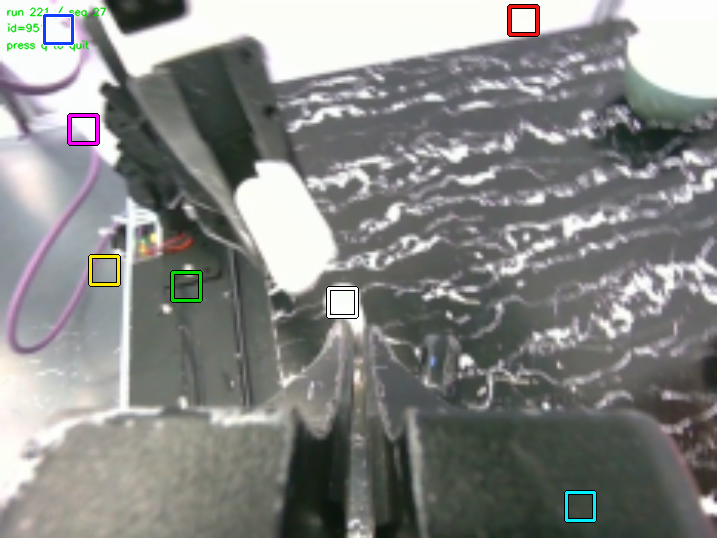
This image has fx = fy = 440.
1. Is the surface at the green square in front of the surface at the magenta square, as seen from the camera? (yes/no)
No.
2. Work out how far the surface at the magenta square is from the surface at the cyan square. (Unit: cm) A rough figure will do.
52 cm.
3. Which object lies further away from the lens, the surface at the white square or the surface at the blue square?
The surface at the blue square.
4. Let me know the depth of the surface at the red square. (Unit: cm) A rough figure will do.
77 cm.
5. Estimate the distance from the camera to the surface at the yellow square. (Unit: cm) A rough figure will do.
55 cm.
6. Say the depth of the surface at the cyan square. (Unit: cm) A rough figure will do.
3 cm.
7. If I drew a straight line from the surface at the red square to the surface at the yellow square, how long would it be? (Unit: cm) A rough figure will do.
79 cm.
